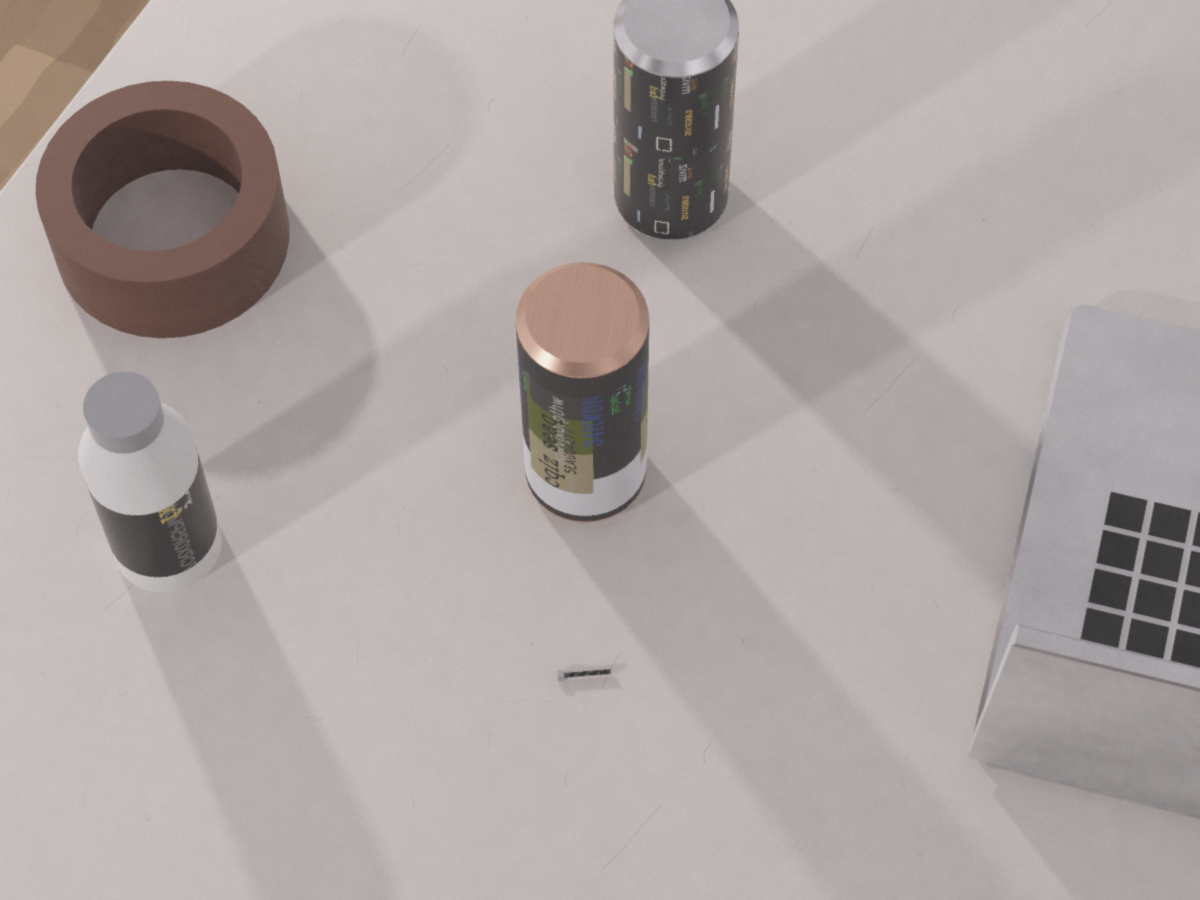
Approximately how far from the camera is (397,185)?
1.24m

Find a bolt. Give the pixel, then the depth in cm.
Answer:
(597, 672), 112.1 cm

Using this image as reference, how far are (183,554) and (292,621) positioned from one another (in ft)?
0.18

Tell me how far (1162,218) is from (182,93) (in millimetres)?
453

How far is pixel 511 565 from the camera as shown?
1.15 m

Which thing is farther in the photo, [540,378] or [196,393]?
[196,393]

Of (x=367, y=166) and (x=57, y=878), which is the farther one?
(x=367, y=166)

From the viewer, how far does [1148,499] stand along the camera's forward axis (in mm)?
1148

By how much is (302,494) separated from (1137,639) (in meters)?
0.36

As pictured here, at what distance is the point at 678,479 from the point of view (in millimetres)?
1168

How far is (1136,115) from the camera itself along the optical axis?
1.26 meters

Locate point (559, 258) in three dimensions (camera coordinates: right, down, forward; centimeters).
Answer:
(-1.9, -8.8, 122.2)

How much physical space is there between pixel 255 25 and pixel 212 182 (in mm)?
92

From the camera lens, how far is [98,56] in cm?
229.8

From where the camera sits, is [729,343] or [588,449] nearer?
[588,449]

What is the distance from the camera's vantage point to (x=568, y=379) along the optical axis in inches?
41.16

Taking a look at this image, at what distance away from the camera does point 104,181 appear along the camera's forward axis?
122.7cm

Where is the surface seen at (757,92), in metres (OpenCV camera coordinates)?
(0.075, -0.170, 1.266)
